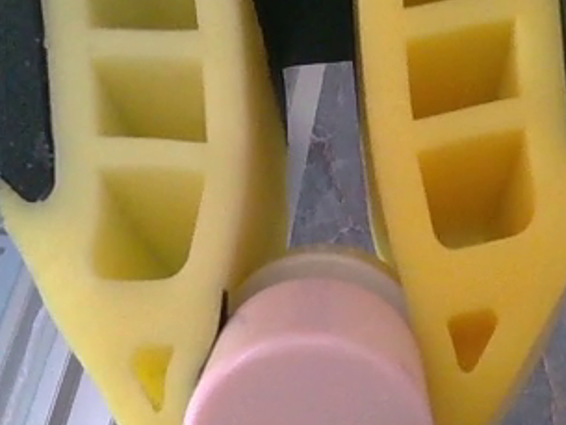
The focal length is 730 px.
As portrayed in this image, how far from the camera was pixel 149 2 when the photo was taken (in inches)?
3.27

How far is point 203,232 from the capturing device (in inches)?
2.86

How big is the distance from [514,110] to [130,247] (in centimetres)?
4.3

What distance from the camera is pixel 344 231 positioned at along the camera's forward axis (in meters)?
0.310

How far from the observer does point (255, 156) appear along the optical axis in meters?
0.076

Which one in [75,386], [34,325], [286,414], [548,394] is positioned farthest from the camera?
[34,325]

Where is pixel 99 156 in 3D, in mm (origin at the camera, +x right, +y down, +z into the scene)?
(-18, -5, 75)

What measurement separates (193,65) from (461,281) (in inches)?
1.35

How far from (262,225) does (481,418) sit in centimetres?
3.1

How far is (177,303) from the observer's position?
2.85 inches

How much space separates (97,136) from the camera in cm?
7.6

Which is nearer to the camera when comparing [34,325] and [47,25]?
[47,25]

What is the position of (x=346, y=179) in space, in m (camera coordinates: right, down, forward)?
(0.028, -0.014, 0.326)

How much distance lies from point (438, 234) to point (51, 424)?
254mm

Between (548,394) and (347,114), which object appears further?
(347,114)

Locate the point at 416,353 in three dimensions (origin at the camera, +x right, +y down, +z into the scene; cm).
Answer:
(1.2, 1.3, 6.5)

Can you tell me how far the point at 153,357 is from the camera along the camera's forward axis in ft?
0.241

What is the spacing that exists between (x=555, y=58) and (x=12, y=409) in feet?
0.949

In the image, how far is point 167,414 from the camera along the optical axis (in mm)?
72

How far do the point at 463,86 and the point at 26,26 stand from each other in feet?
0.149

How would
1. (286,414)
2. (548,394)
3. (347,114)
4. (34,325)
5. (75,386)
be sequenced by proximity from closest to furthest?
1. (286,414)
2. (548,394)
3. (75,386)
4. (34,325)
5. (347,114)

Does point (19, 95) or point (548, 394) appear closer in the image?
point (19, 95)

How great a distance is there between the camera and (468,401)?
2.75 inches
